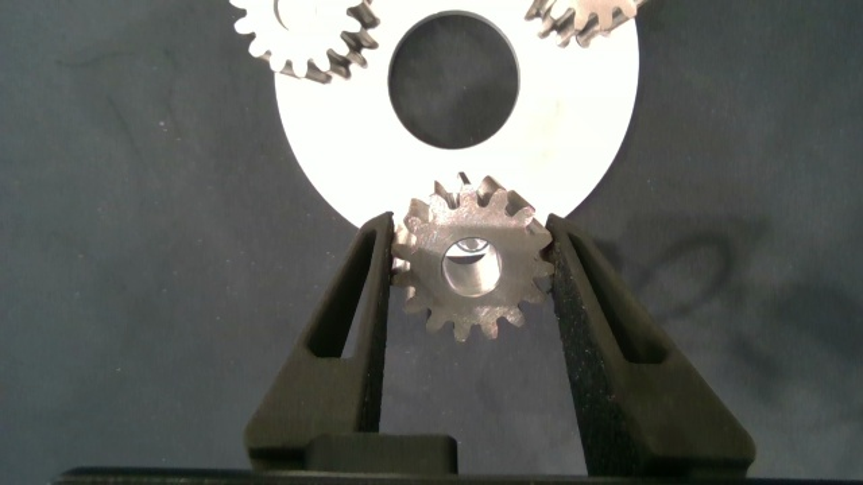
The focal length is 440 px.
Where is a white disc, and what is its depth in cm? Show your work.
Location: (372, 169)
Opposite edges: (281, 115), (632, 107)
Apparent span = √((632 − 281)² + (115 − 107)²) = 351 px
Real span ≈ 13.7 cm
Depth = focal length × real span ÷ apparent span = 440 × 13.7 ÷ 351 = 17.2 cm
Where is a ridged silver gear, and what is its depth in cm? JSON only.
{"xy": [583, 19], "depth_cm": 14.3}
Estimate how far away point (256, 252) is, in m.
0.194
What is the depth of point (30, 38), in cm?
17.5
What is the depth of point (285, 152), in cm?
18.3
